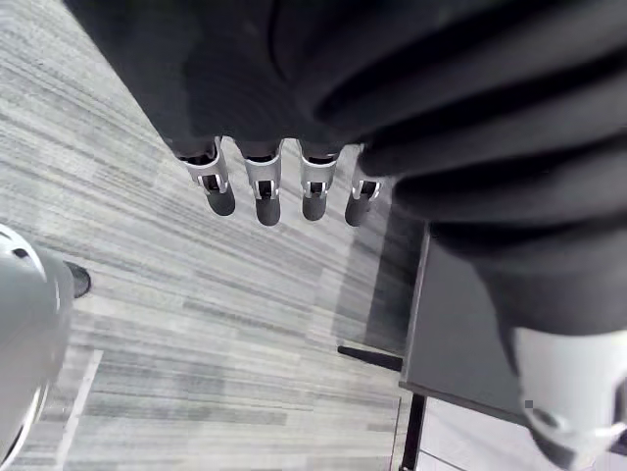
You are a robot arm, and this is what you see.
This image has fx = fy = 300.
(1) Give the depth of the surface at (455, 349) relative to the camera.
Solution: 56.7 cm from the camera.
(2) is the surface at (274, 324) further away than 29 cm from cam
Solution: yes
(3) From the camera, how far is the surface at (238, 238)?
Solution: Its depth is about 64.0 cm.
